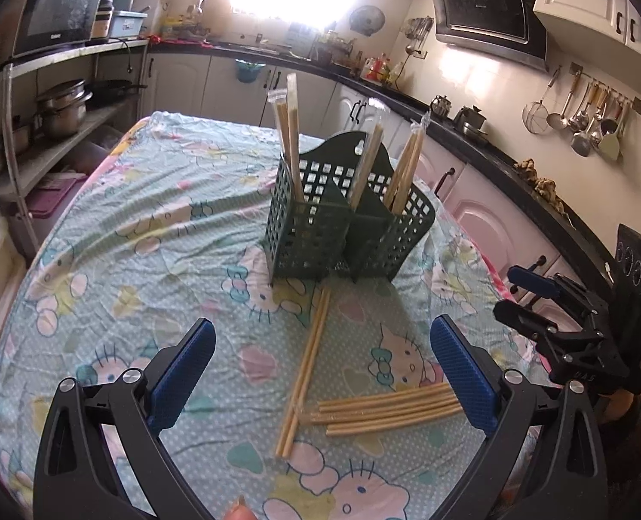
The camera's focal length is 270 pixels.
The camera sees the point at (x=164, y=257) at a depth of 257 mm.
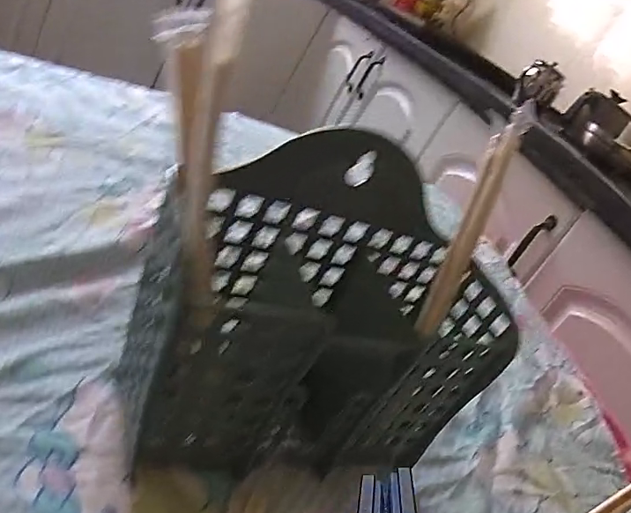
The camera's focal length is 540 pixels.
The camera sees the point at (x=611, y=244) at a depth of 642 mm.
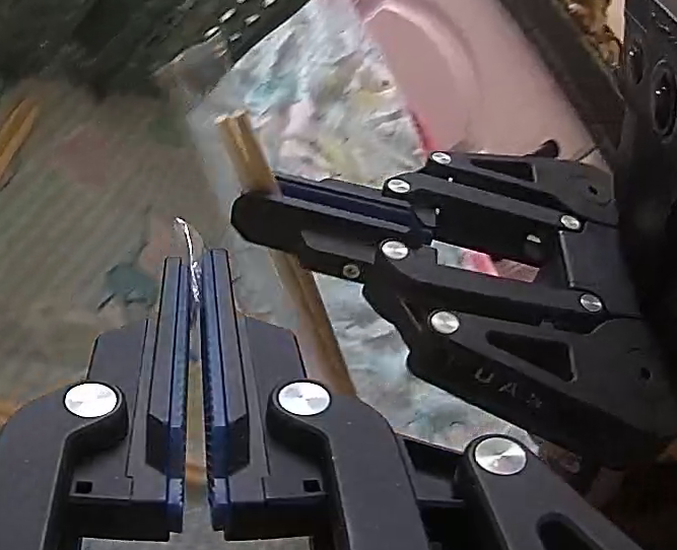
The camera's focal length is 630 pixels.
The camera sees the point at (x=42, y=292) at a depth of 216 mm.
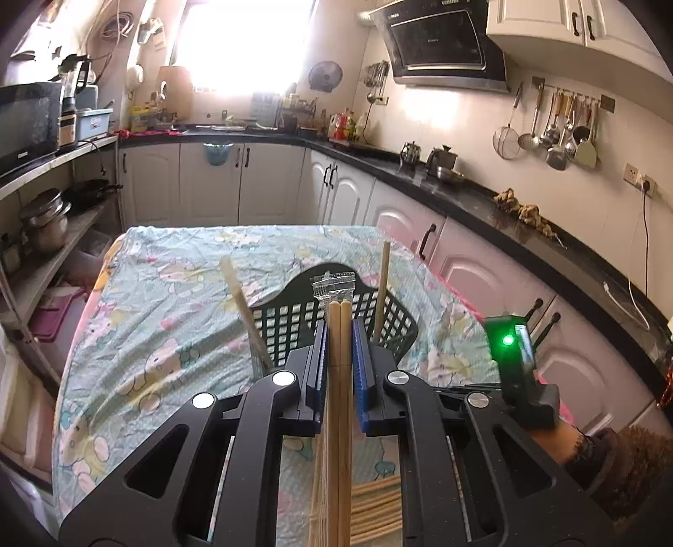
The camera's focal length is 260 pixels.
The camera sees the point at (x=485, y=168) at a depth of 1048 mm.
